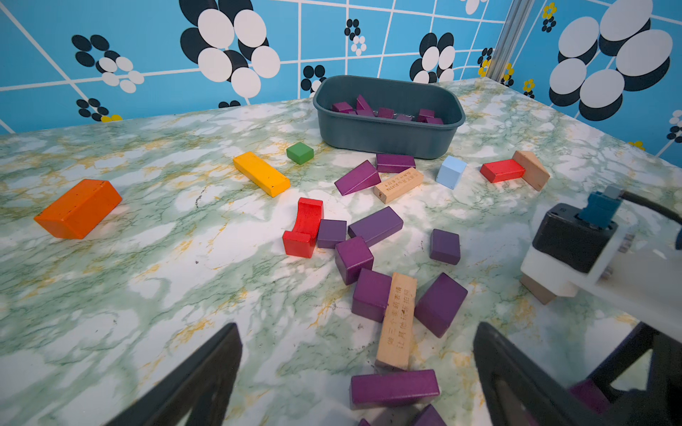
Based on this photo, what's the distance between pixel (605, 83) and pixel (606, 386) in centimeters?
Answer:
67.0 centimeters
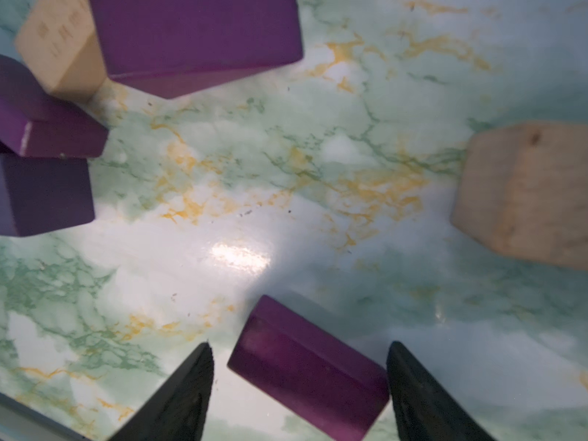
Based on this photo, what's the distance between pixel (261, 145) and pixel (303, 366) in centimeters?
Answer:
8.2 centimeters
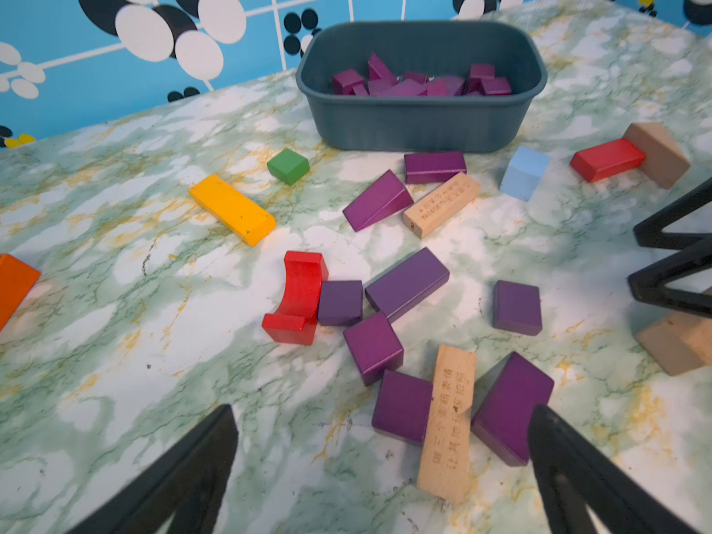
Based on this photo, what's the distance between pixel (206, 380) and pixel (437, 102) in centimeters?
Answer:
27.5 centimeters
